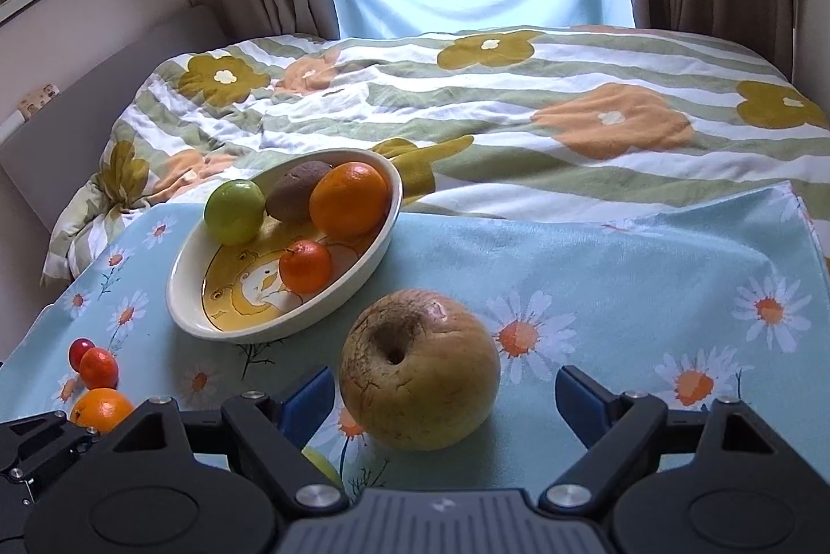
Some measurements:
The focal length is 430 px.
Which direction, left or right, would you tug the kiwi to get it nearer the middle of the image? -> right
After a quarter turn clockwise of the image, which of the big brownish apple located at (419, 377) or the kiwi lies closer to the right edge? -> the kiwi
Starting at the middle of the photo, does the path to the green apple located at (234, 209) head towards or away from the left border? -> towards
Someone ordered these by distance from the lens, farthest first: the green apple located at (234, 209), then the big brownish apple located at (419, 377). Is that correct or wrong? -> correct
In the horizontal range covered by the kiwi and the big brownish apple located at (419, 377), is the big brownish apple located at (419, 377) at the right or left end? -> right
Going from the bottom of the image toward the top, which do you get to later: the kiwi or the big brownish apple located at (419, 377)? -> the kiwi
